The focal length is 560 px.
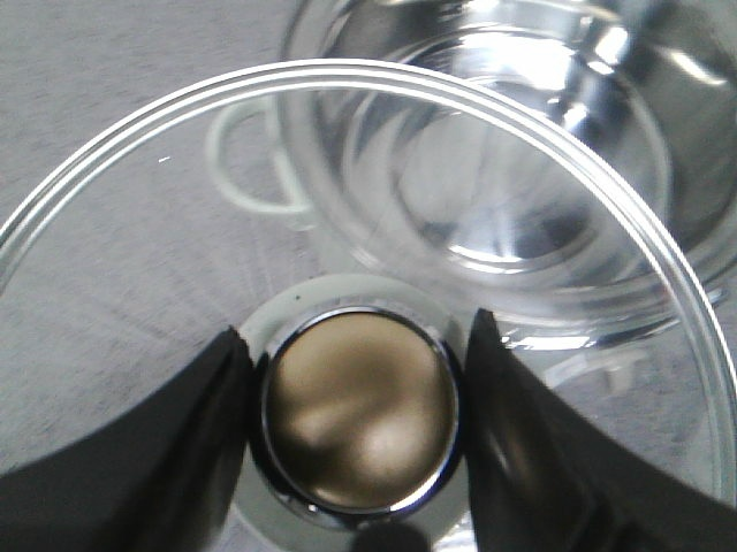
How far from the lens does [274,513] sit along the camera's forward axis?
110mm

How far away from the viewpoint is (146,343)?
367 millimetres

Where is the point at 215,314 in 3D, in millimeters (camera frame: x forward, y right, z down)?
(371, -101, 42)

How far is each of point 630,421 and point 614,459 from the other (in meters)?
0.290

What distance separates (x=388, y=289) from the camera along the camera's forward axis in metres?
0.132

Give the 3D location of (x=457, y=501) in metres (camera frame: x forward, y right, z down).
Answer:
(0.110, 0.017, 0.049)

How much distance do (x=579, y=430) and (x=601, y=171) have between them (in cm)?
9.7

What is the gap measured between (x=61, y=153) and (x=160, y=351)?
17.6cm

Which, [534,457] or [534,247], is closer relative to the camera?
[534,457]

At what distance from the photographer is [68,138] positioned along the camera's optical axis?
42.7 cm

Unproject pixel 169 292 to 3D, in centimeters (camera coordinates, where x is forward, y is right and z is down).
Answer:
(37.8, -13.3, 2.8)

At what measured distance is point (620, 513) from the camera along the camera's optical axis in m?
0.063

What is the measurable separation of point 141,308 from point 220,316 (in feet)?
0.178

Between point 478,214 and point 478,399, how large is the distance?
0.893 feet

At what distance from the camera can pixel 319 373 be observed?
0.358 ft

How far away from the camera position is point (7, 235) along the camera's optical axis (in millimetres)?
147

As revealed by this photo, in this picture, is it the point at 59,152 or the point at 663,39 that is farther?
the point at 59,152

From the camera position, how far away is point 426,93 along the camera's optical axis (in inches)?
6.25

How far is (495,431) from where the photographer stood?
0.320 feet

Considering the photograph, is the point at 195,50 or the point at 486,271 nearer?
the point at 486,271

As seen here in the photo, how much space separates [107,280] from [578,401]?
313 millimetres

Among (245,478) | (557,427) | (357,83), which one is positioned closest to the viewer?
(557,427)

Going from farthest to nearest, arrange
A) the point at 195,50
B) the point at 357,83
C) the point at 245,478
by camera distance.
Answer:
the point at 195,50 → the point at 357,83 → the point at 245,478
